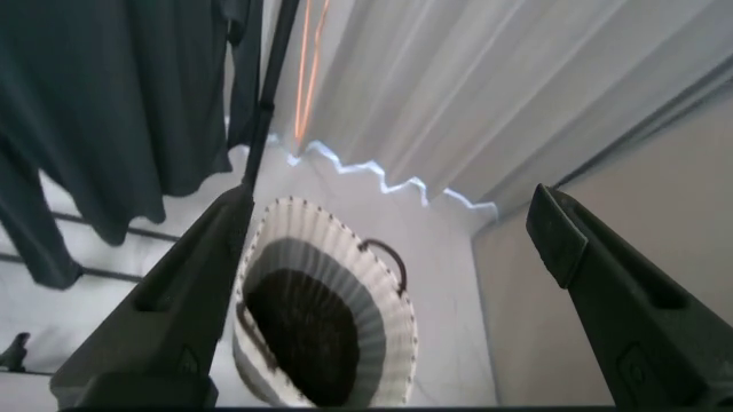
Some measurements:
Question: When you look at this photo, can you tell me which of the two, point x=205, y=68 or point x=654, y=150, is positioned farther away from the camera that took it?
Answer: Point x=654, y=150.

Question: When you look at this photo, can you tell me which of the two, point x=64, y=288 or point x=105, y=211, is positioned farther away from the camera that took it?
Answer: Point x=64, y=288.

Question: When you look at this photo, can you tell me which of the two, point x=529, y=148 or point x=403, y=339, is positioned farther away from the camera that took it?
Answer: Point x=529, y=148.

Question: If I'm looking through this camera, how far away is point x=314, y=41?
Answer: 42.0 inches.

